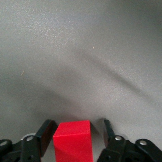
Find the distance between the red cube @ (73, 141) and the spot at (81, 114). Answer: 41 mm
What's the z-distance of the spot at (148, 146) from the camera? Answer: 98 mm
Tell me which of the red cube @ (73, 141) and the spot at (81, 114) is more distant from the lens. Answer: the spot at (81, 114)
From the spot at (148, 146), how far is the spot at (160, 27)? Answer: 134 mm
Guess how far the spot at (25, 105) is from the lens. Answer: 156 mm
